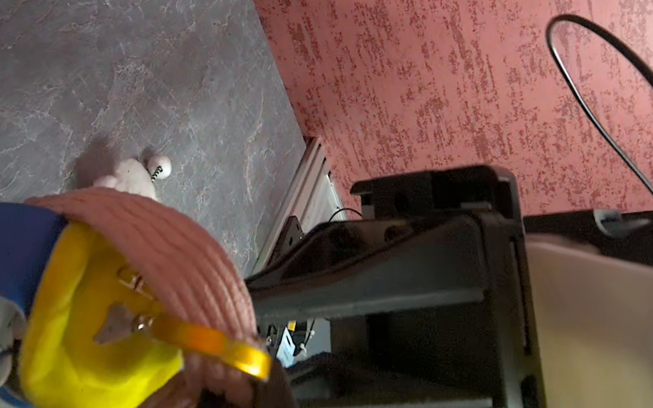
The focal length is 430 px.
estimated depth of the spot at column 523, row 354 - 15cm
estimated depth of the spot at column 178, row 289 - 9cm
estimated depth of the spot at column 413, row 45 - 71cm
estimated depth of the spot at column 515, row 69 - 71cm
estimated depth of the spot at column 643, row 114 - 72cm
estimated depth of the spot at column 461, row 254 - 14cm
